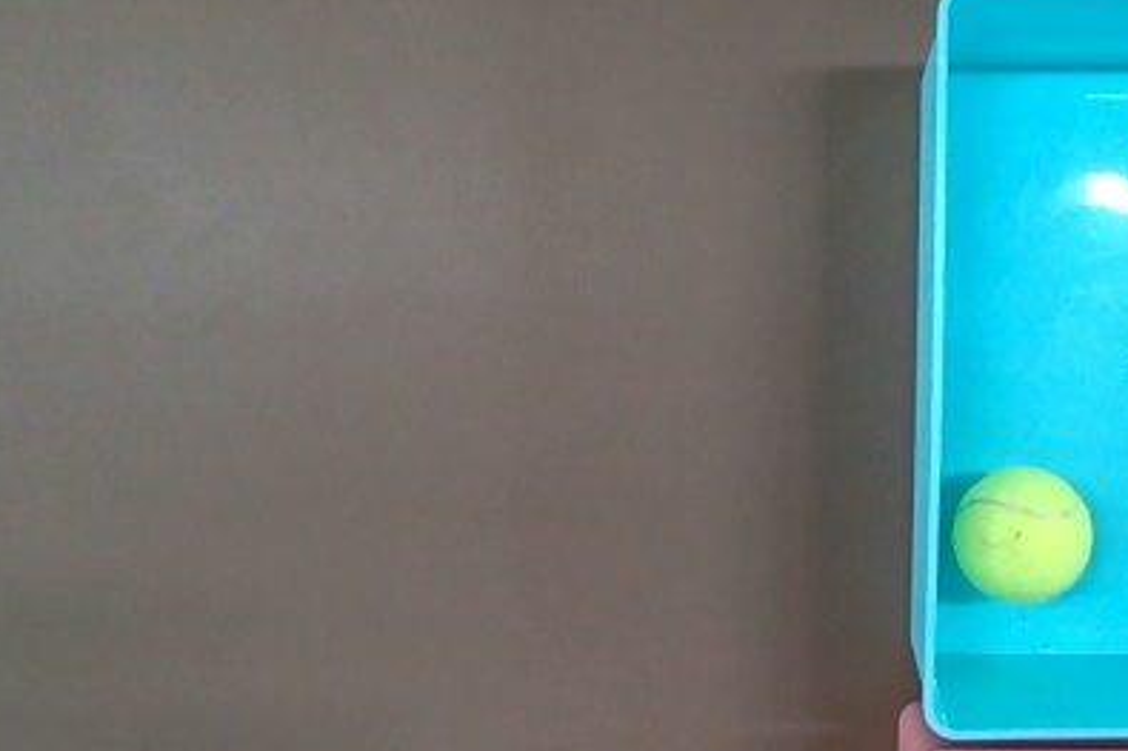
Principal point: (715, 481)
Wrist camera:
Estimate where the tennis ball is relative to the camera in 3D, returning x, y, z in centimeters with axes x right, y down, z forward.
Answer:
(14.3, 2.5, 51.2)
